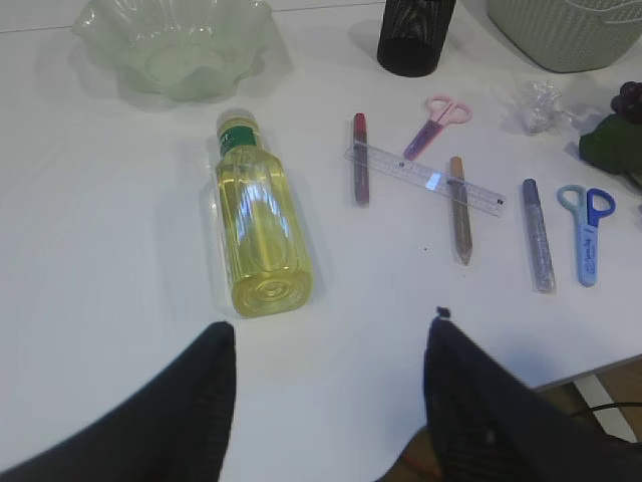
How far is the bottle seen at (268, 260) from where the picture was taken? 36.1 centimetres
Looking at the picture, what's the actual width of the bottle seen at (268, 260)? 5.7 centimetres
